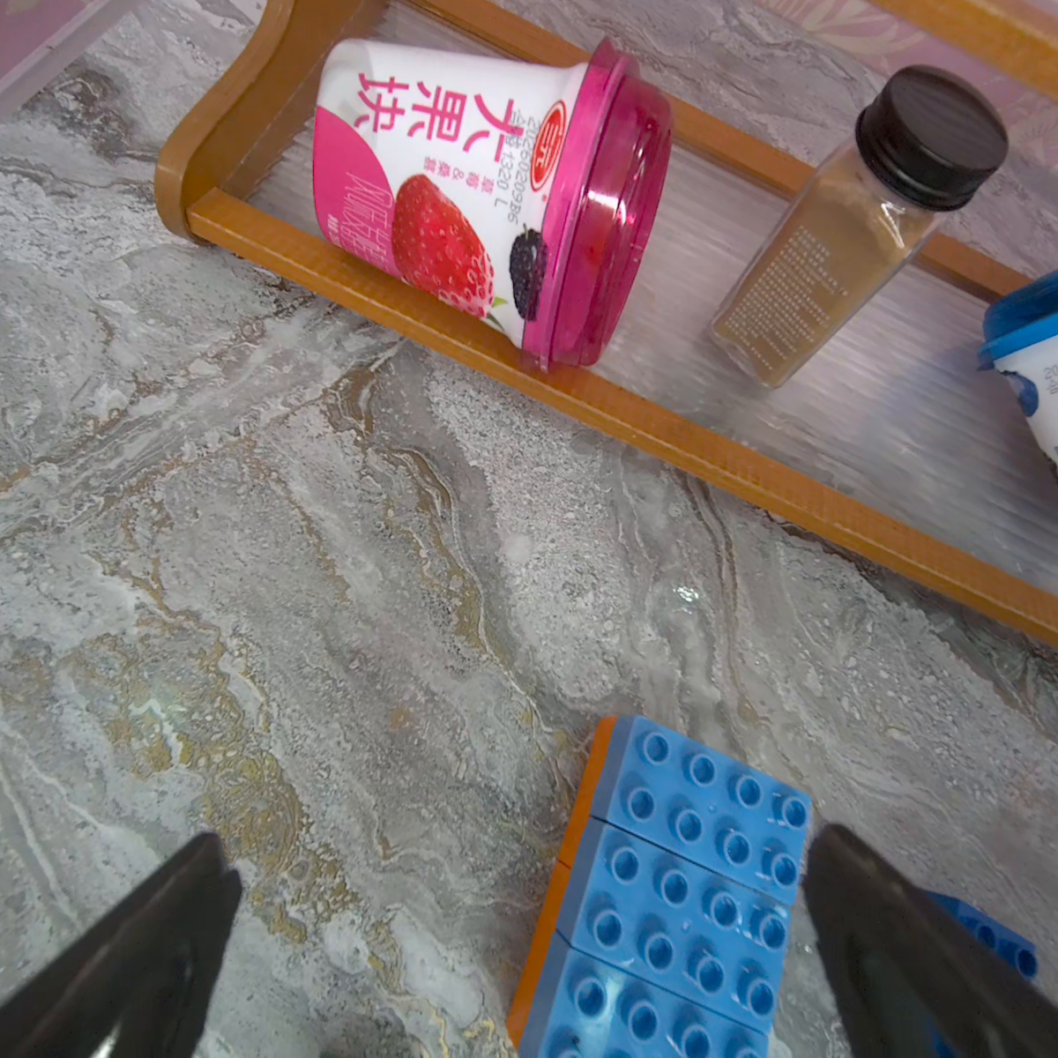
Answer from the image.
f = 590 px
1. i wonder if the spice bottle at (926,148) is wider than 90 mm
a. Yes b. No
b
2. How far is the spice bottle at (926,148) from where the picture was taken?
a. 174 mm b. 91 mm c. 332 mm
a
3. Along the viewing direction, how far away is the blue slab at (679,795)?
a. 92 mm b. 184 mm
b
